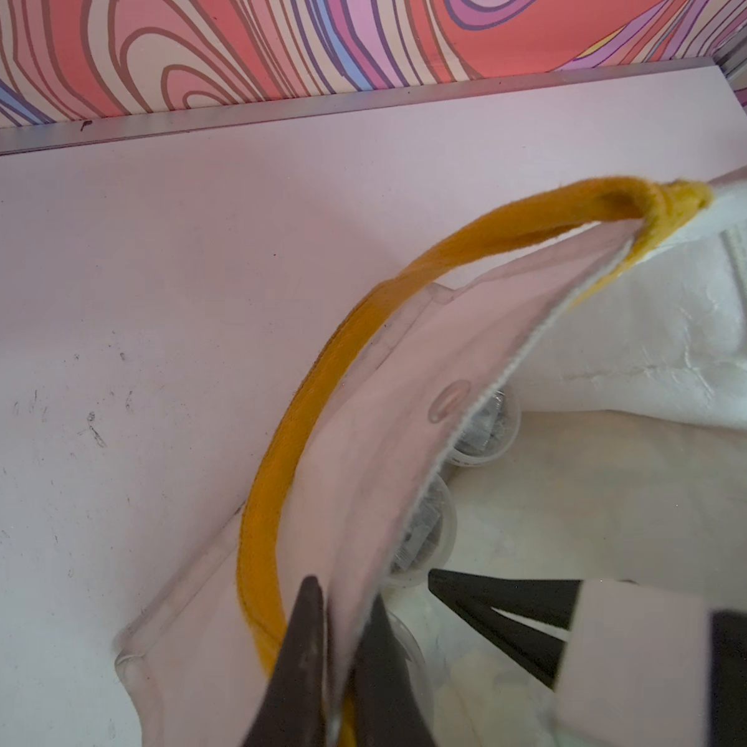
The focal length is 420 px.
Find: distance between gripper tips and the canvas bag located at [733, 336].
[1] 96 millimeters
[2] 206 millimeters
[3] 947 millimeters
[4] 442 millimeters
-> [2]
